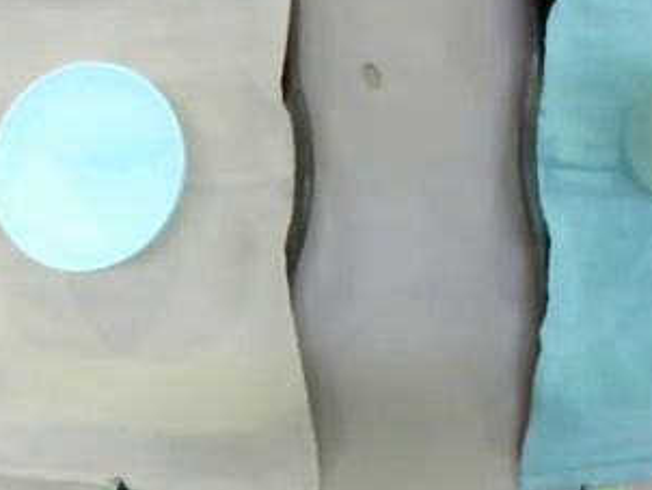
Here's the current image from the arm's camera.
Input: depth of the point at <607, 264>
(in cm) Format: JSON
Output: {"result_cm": 42.9}
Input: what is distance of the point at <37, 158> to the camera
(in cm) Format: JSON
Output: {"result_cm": 41.4}
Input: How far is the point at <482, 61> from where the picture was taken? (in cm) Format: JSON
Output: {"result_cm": 44.9}
